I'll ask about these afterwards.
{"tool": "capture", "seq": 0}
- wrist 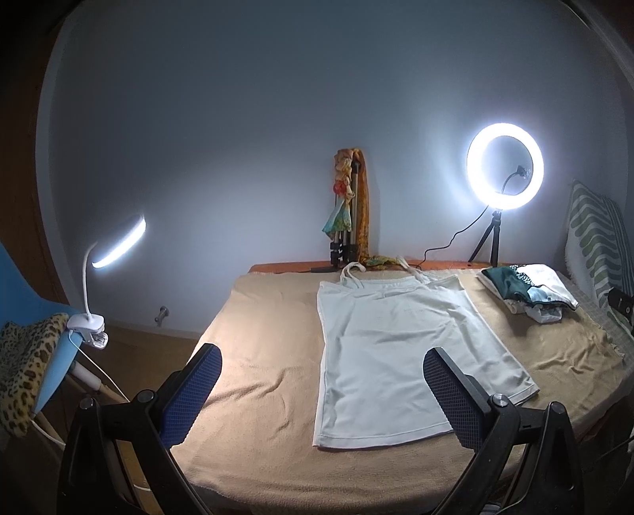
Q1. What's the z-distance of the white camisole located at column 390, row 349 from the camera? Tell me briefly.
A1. Estimated at 15.4 inches.

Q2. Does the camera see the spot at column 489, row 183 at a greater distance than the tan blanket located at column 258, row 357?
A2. yep

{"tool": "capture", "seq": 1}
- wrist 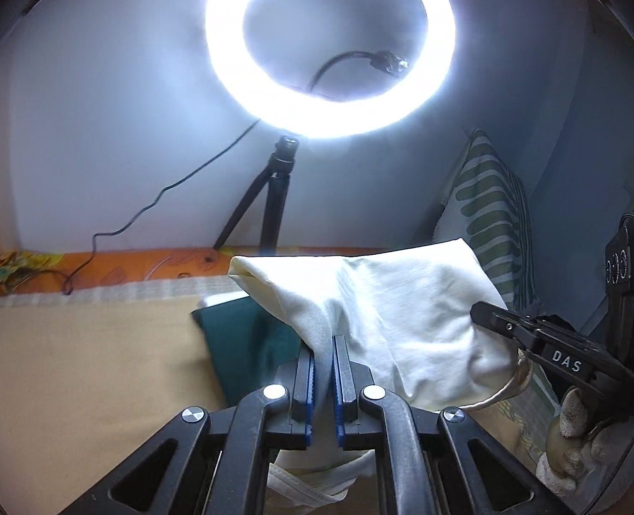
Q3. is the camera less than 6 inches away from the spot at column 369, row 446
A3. yep

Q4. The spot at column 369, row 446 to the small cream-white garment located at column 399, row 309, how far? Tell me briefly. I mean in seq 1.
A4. About 5.1 inches.

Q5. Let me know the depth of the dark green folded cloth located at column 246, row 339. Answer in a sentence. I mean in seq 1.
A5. I'd say 8.2 inches.

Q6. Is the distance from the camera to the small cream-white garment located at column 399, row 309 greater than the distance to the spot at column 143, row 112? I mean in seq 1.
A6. nope

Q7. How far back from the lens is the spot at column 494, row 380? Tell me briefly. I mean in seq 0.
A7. Maybe 11.5 inches.

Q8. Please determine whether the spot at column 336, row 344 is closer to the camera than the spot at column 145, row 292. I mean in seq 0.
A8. yep

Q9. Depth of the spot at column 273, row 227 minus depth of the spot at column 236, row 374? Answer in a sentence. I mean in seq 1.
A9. It's 5.2 inches deeper.

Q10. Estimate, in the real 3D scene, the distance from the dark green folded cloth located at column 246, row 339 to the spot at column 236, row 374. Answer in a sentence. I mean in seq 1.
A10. It's about 1.3 inches.

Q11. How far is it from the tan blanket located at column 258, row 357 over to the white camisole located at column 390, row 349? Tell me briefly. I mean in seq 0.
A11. ~8.9 inches

